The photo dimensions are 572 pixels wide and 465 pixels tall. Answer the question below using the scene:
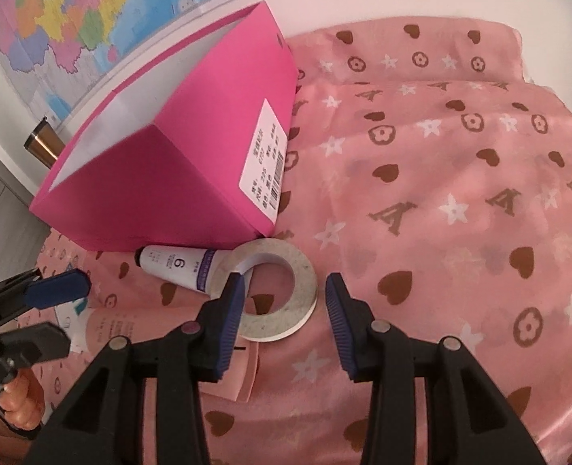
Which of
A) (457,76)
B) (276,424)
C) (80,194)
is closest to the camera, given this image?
(276,424)

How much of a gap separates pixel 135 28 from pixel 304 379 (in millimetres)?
469

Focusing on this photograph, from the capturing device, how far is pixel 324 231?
147 millimetres

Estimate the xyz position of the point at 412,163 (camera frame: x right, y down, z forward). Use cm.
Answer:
(8.5, -4.5, 14.7)

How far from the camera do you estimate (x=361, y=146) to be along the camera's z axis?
17.1 cm

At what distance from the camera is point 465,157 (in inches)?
5.16

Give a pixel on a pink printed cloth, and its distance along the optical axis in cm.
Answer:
(456, 165), 13.2 cm

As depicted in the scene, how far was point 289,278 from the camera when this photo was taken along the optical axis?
0.142m

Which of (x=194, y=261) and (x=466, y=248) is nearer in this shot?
(x=466, y=248)

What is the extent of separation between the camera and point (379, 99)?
0.202 m

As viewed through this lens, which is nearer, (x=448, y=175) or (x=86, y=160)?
(x=448, y=175)

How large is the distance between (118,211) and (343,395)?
169mm

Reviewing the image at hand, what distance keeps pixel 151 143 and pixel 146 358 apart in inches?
3.09

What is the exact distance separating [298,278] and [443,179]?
10.9 centimetres

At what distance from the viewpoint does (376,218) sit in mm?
138

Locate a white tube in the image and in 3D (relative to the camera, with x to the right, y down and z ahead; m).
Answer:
(176, 267), at (-0.074, 0.025, 0.158)

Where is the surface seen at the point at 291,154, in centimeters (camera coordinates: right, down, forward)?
(0.4, -6.3, 19.6)

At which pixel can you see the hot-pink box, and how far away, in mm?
(181, 157), 89 mm

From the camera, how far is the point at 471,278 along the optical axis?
0.100 meters

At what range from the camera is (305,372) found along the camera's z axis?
11.0 cm
